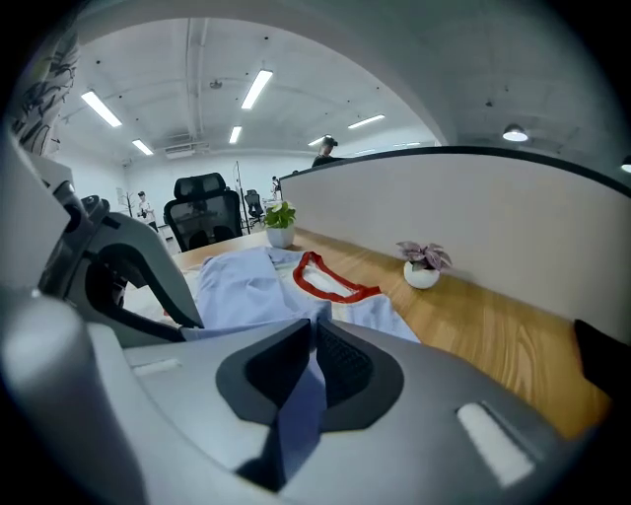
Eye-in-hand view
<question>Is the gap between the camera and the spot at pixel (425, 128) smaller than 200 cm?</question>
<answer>no</answer>
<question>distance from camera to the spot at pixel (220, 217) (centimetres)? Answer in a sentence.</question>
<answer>The distance between the lens and the spot at pixel (220, 217) is 93.3 cm.</answer>
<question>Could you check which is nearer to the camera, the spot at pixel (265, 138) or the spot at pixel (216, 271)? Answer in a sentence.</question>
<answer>Of the spot at pixel (265, 138) and the spot at pixel (216, 271), the lower depth value goes to the spot at pixel (216, 271).</answer>
